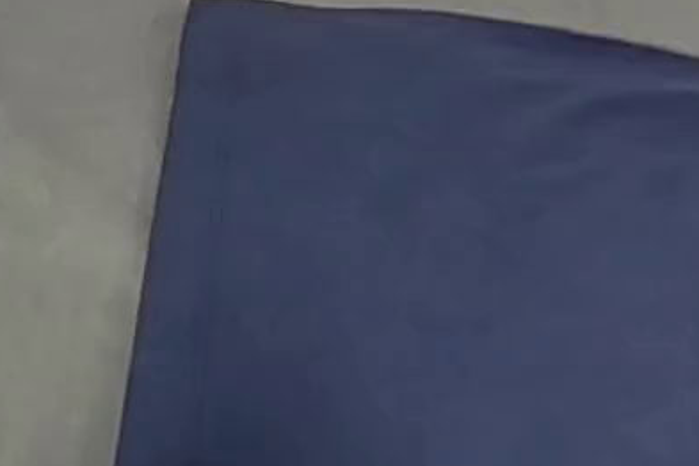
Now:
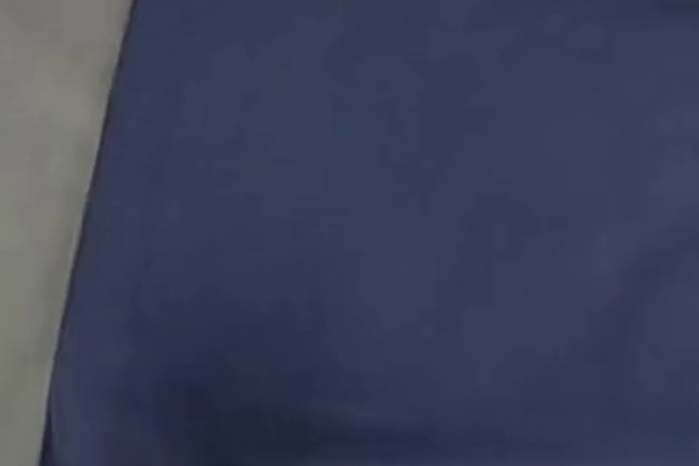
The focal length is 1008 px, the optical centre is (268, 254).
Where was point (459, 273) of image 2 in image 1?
[538, 446]
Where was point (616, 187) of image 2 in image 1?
[695, 336]
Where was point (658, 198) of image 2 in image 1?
out of view
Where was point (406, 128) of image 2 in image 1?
[473, 276]
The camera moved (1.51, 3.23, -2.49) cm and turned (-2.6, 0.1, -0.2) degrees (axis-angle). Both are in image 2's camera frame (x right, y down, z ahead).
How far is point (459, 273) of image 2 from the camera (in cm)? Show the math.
Same point in image 1: (538, 446)
Lens distortion: too large to triangulate
Depth by eye ≈ 27.3 cm
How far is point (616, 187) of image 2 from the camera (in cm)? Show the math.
Same point in image 1: (695, 336)
Lens distortion: too large to triangulate
Depth by eye ≈ 30.0 cm
